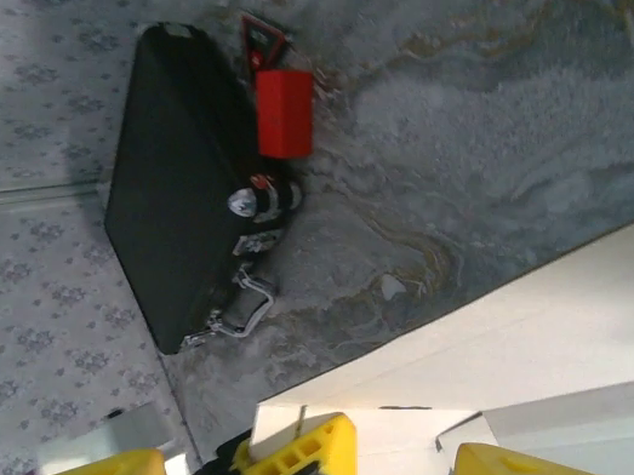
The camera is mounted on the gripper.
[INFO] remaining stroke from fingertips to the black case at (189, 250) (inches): 13.2
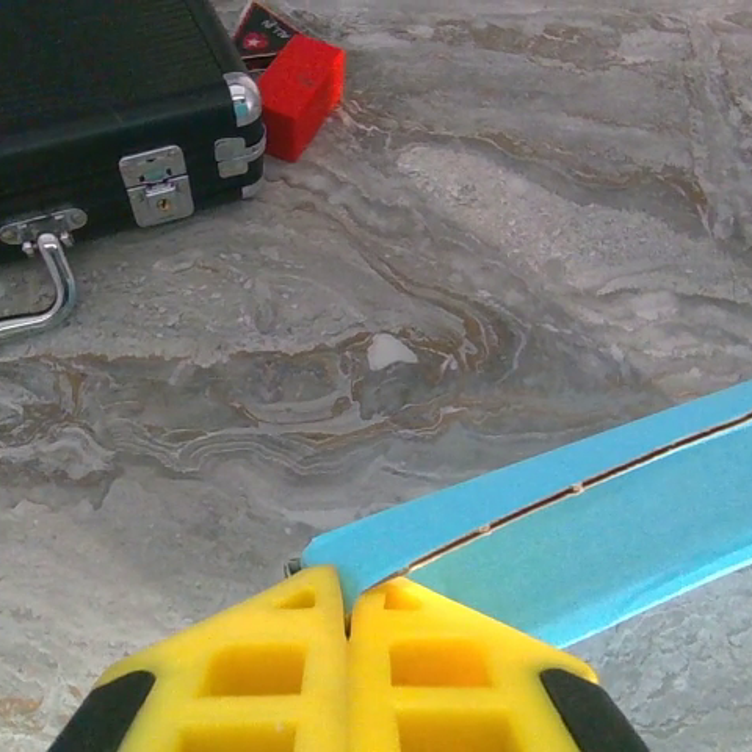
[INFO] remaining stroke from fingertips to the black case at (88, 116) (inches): 7.5
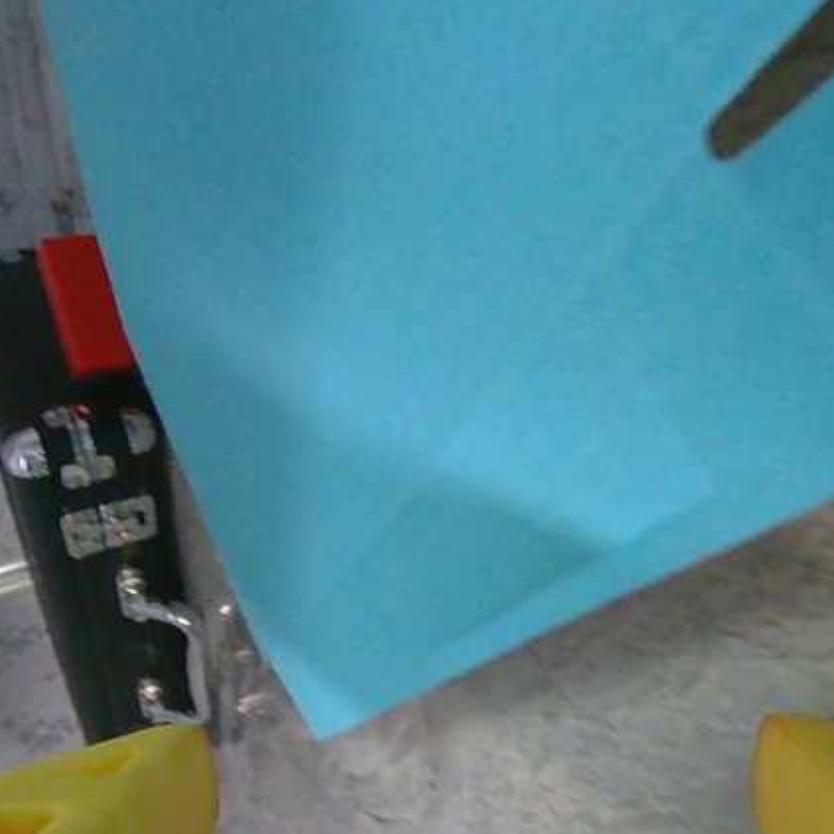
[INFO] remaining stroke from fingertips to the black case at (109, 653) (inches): 10.6
